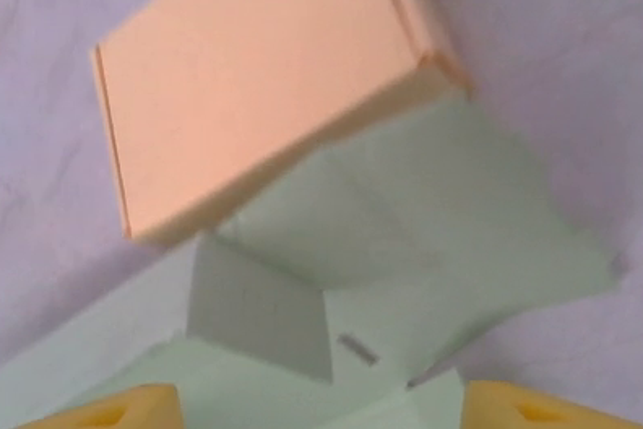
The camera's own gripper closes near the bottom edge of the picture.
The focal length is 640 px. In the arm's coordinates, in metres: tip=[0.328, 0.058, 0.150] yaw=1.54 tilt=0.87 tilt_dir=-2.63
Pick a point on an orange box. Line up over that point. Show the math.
Orange box: pixel (301, 34)
Spot straight below the gripper: (542, 373)
Offset right in the picture ~ -0.066 m
Offset up in the picture ~ 0.122 m
Picture right, in the arm's axes = (cos(yaw), sin(yaw)) = (cos(1.54), sin(1.54)) = (0.031, 1.000)
Picture up, in the arm's axes = (-sin(yaw), cos(yaw)) = (-1.000, 0.031)
Move = offset right * picture right + offset up * picture up = -0.066 * (0.031, 1.000) + 0.122 * (-1.000, 0.031) = (-0.124, -0.062) m
Goal = tip + move = (0.328, 0.058) + (-0.124, -0.062) = (0.204, -0.004) m
Distance to move = sqrt((-0.124)**2 + (-0.062)**2) = 0.139 m
Lined up before the move (within 0.02 m)? 0.139 >= 0.02, so no
